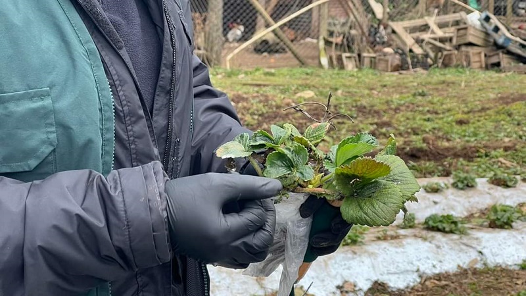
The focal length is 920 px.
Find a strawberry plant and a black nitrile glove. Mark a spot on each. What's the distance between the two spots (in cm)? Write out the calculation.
Strawberry plant: pixel (330, 168), depth ≈ 110.0 cm
Black nitrile glove: pixel (221, 227), depth ≈ 101.0 cm
Difference in the image plane ≈ 14.1 cm
Depth difference = 110.0 - 101.0 = 9.0 cm
Distance = √(difference in the image plane² + depth difference²) = √(14.1² + 9.0²) = 16.7 cm
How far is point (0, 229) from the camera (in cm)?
95.2
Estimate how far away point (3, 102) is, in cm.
97.4
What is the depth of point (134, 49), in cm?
107.0
